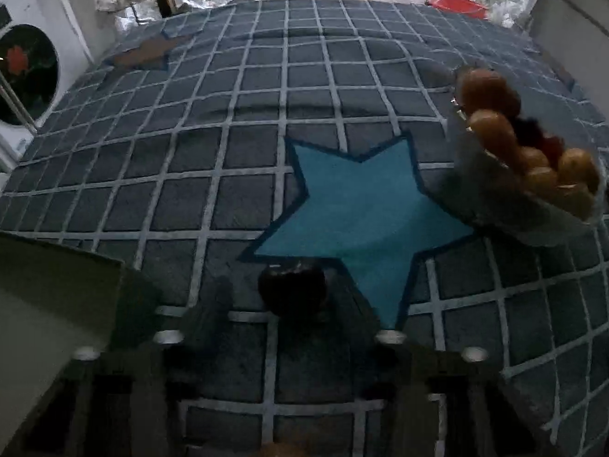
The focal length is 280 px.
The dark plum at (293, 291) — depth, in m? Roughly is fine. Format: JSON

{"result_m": 0.11}

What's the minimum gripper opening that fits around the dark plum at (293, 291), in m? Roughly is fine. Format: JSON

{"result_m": 0.03}

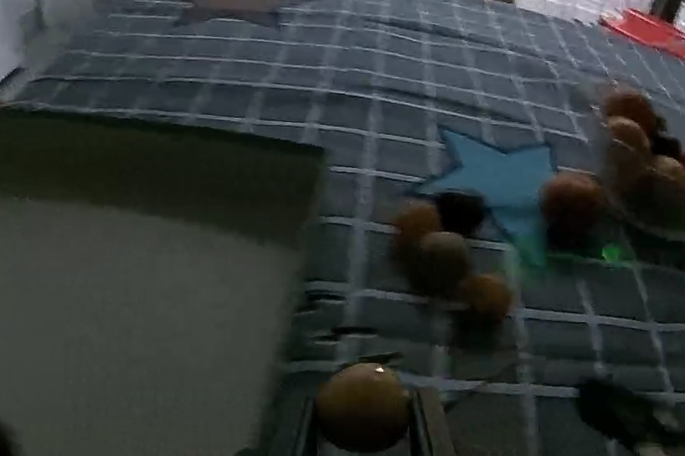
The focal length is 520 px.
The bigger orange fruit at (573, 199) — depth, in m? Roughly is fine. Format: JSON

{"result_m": 0.26}

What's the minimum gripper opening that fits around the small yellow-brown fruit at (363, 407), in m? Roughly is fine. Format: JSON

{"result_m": 0.02}

